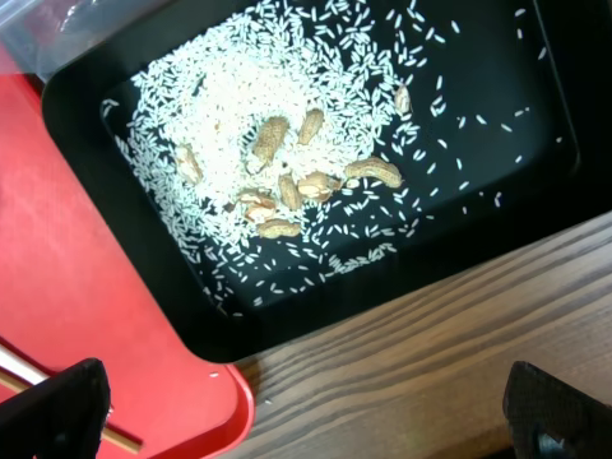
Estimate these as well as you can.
The red tray near (38, 279) is located 26.5 cm from the end effector's fingertips.
